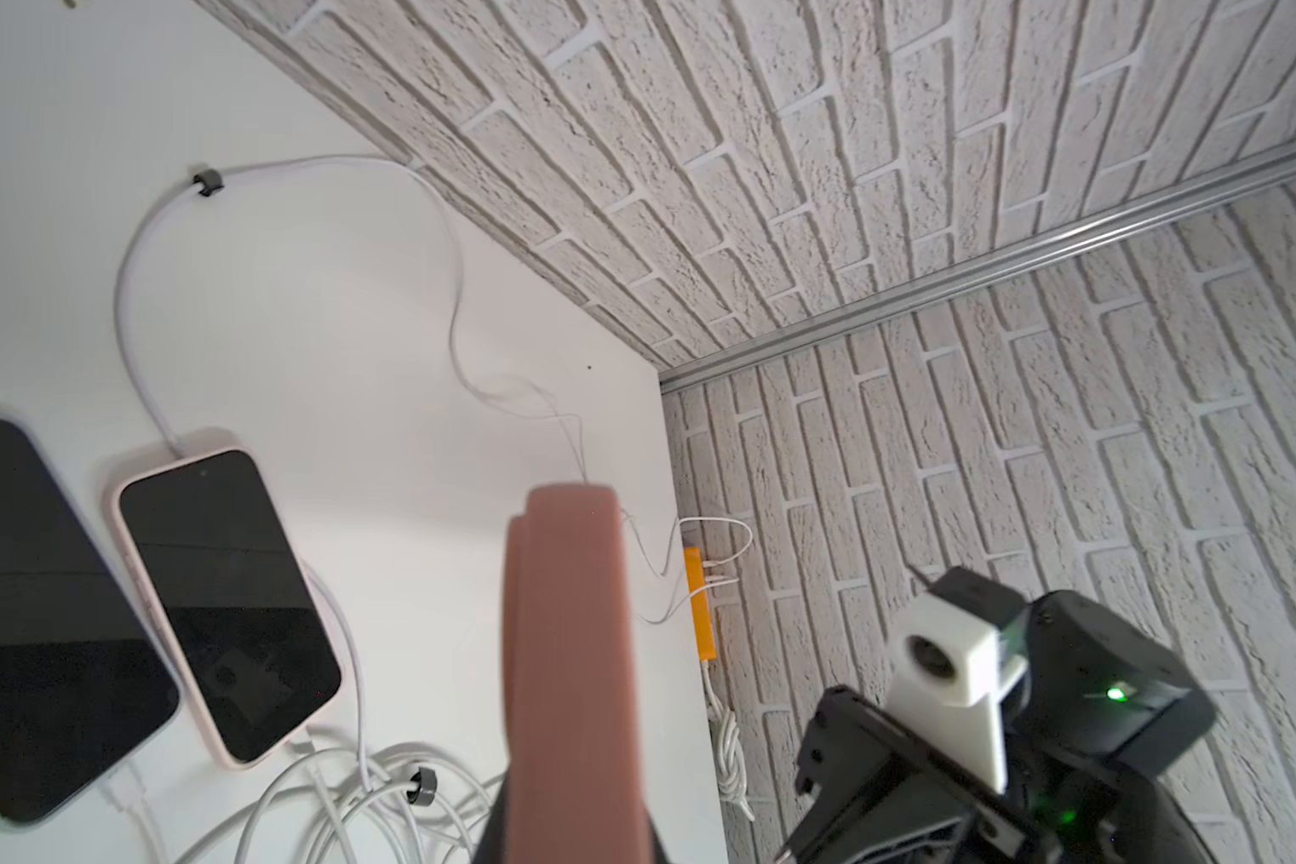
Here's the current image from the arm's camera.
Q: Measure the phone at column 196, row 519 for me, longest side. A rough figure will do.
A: approximately 150 millimeters
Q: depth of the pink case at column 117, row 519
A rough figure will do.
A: approximately 273 millimeters
